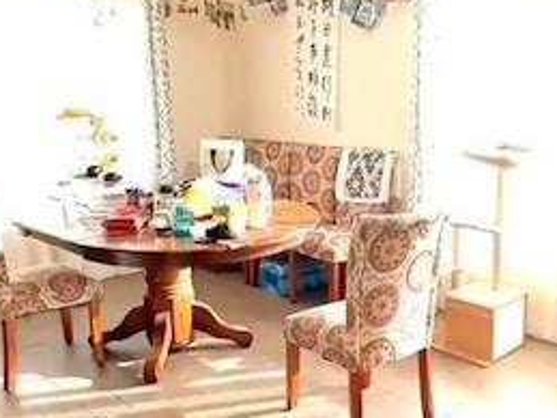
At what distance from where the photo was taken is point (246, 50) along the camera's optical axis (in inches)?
190

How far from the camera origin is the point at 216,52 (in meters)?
4.91

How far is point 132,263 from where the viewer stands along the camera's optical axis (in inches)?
104

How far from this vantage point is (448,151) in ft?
11.6

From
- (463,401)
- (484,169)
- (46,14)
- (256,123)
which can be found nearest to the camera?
(463,401)

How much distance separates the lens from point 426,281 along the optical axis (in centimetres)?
236

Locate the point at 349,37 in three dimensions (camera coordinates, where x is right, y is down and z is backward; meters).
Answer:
(0.45, -1.05, -4.00)

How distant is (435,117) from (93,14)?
2209 millimetres

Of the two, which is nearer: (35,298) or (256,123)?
(35,298)

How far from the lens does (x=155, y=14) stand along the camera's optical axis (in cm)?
439

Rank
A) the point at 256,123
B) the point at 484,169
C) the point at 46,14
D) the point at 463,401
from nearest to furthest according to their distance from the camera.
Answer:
the point at 463,401, the point at 484,169, the point at 46,14, the point at 256,123

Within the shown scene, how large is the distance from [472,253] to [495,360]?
689mm

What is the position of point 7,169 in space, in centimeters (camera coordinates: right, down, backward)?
(-156, -23, -402)

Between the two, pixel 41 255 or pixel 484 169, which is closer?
pixel 484 169

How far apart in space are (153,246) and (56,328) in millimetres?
1387

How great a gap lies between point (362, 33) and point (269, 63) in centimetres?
91

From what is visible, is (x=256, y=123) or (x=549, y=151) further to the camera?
(x=256, y=123)

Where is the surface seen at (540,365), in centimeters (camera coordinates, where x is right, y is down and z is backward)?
(125, 74, -298)

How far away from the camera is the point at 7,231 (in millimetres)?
4069

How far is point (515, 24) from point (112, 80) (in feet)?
8.25

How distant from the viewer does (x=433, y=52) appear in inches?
134

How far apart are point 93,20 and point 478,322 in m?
2.92

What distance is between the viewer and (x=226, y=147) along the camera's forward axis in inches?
165
